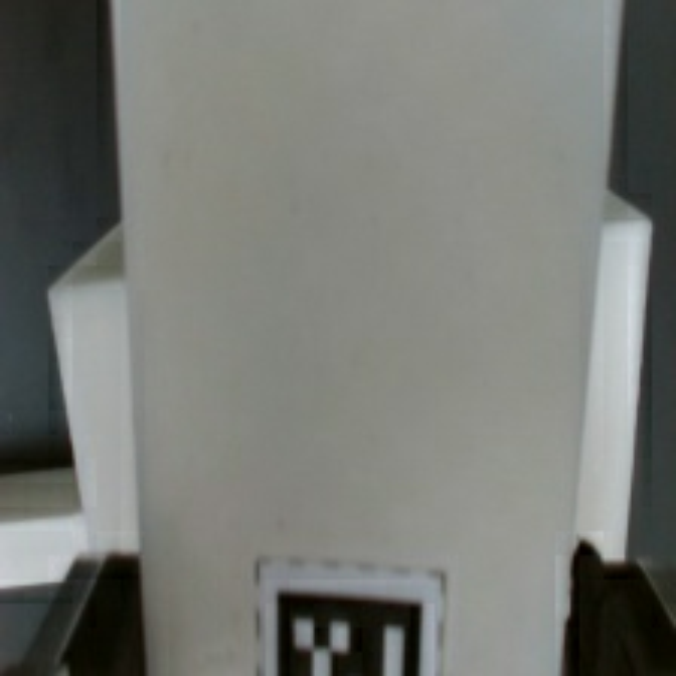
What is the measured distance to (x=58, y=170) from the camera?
22.7cm

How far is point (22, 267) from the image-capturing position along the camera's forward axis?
0.772 ft

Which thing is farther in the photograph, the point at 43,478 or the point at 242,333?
the point at 43,478

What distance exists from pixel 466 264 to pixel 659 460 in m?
0.241

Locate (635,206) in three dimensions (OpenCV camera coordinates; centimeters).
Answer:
(13.9, -3.4, 22.7)

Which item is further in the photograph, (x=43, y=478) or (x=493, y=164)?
(x=43, y=478)

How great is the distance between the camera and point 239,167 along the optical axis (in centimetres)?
6.4

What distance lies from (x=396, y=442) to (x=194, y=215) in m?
0.033

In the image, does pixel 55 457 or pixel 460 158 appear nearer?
pixel 460 158

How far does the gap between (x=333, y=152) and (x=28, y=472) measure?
0.847ft

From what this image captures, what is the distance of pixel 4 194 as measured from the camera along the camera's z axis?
0.753 feet

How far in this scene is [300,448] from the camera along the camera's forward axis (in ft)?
0.225

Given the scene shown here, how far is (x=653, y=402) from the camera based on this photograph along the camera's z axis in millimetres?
245

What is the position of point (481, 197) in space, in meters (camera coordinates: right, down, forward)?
(0.019, -0.010, 0.064)

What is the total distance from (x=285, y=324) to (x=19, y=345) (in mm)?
235

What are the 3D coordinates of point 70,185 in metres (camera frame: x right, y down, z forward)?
(-0.130, -0.040, 0.228)

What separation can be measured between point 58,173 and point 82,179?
0.038 feet

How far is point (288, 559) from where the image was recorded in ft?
0.231

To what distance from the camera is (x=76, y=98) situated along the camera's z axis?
0.726 ft

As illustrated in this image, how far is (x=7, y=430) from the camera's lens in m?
0.250
